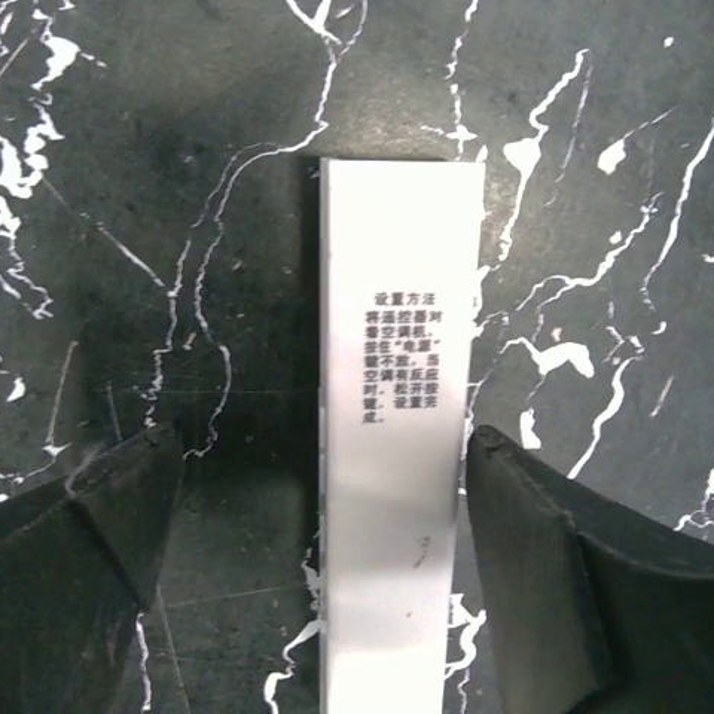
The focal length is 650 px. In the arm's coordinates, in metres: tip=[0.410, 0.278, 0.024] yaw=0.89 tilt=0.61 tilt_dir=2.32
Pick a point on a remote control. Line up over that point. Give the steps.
Remote control: at (397, 446)
Where the gripper would land: (318, 439)
Offset right in the picture ~ 0.015 m
Offset up in the picture ~ 0.006 m
Picture right, in the arm's axes = (cos(yaw), sin(yaw)) = (cos(0.89), sin(0.89)) = (0.629, 0.777)
Picture up, in the arm's axes = (-sin(yaw), cos(yaw)) = (-0.777, 0.629)
Move = offset right * picture right + offset up * picture up = 0.015 * (0.629, 0.777) + 0.006 * (-0.777, 0.629) = (0.005, 0.015) m
Target = tip + move = (0.410, 0.278) + (0.005, 0.015) = (0.415, 0.293) m
Length of the move = sqrt(0.005**2 + 0.015**2) = 0.016 m
Lined up before the move (within 0.02 m)? 0.016 < 0.02, so yes
